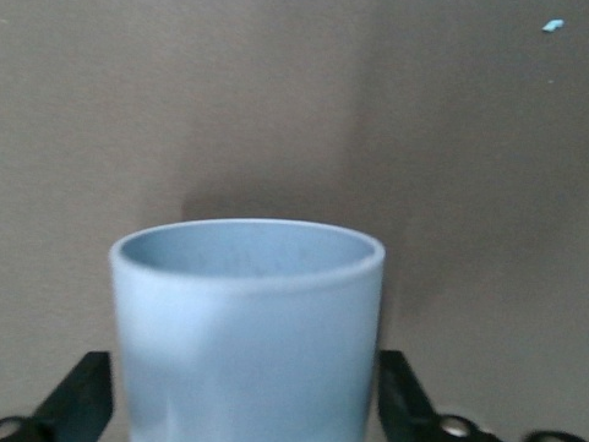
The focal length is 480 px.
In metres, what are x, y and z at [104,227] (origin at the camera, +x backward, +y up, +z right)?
(-0.172, -0.002, -0.071)

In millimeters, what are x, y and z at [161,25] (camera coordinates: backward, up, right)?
(-168, 72, -49)

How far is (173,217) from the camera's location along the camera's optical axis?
0.565ft

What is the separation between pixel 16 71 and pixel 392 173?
0.472 ft

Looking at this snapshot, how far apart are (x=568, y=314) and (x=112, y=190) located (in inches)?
7.01

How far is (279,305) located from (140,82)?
106mm

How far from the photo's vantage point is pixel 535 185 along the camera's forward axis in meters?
0.18

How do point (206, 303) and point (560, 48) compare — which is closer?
point (206, 303)

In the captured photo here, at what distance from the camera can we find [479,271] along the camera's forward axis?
18.2 centimetres

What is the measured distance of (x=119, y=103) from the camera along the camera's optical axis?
16.9cm

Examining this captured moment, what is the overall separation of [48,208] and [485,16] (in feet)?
0.58

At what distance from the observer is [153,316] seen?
11.2cm

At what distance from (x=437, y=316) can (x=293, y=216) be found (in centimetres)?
6.7

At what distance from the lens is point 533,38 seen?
177 millimetres

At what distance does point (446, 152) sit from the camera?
17.8 centimetres

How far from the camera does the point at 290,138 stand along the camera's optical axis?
174 millimetres

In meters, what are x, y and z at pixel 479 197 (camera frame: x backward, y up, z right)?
(-0.180, 0.009, 0.069)

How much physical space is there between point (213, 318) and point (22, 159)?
0.11m

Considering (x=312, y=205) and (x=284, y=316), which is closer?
(x=284, y=316)

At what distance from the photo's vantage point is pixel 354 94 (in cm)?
17.4

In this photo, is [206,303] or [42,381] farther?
[42,381]
